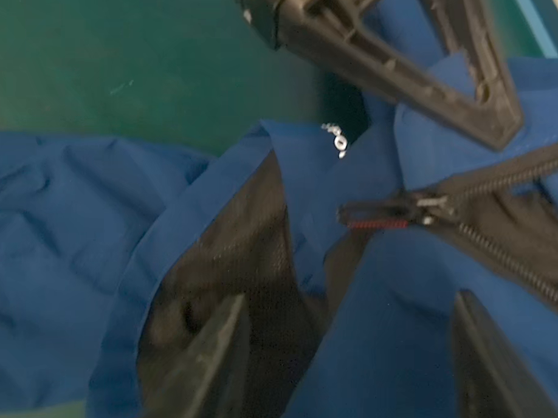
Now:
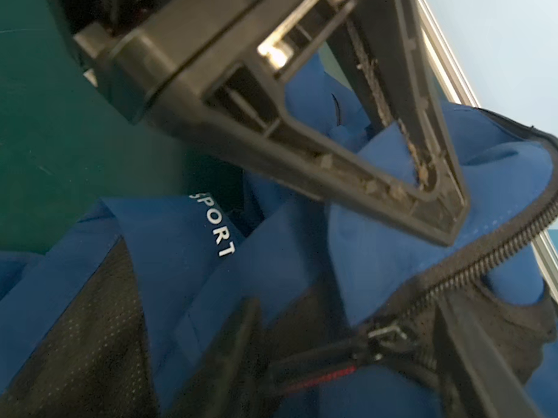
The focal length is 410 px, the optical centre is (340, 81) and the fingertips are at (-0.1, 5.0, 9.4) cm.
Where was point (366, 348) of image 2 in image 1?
[416, 212]
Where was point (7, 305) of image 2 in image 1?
[198, 184]
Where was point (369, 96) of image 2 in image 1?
[441, 30]
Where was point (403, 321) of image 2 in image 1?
[452, 202]
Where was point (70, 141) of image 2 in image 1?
[238, 79]
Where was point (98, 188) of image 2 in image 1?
[257, 116]
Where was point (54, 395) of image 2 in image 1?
[227, 250]
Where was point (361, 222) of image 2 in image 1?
[421, 120]
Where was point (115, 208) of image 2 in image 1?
[268, 127]
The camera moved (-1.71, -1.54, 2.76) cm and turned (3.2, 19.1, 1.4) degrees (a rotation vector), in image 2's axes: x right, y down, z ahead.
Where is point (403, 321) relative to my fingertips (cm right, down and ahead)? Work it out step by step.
Same point in image 1: (452, 202)
Lens distortion: small
With the camera's turn undone = (452, 202) rotated by (-3.2, -19.1, -1.4) degrees = (316, 222)
Parallax in y = 222 − 321 = -99 px
Pixels from centre = 222 − 81 = 141 px
Depth = (focal length × move down − pixels from centre × move ahead) ÷ parallax = (410 × (-1.54) − 141 × 2.76) ÷ (-99) = (-631.4 − 389.16) ÷ (-99) = -1020.56 ÷ (-99) = 10.3 cm
Right of the camera ≈ 1.6 cm
Down from the camera ≈ 5.7 cm
Offset = (right, down, depth) − fingertips = (1.6, 5.7, 10.3) − (-0.1, 5.0, 9.4) = (1.7, 0.7, 0.9) cm
Would the fingertips close on that exact spot? yes
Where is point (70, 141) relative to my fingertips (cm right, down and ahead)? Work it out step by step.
Same point in image 1: (238, 79)
Lens distortion: small, but non-square pixels can throw off triangulation
Depth by eye ≈ 25.2 cm
Right of the camera ≈ -16.7 cm
Down from the camera ≈ 3.5 cm
Offset = (right, down, depth) − fingertips = (-16.7, 3.5, 25.2) − (-0.1, 5.0, 9.4) = (-16.6, -1.5, 15.8) cm
Would the fingertips close on that exact spot? no
